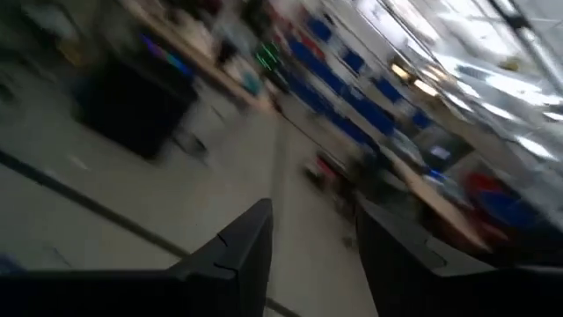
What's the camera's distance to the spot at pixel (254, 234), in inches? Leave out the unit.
2.9

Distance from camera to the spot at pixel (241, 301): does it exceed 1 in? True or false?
true

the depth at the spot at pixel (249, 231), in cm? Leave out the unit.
7.4

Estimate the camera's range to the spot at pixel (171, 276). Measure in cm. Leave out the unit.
3.4

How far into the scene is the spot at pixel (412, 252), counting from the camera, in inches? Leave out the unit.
2.5

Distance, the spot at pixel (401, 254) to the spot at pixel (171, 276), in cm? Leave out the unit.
5.3

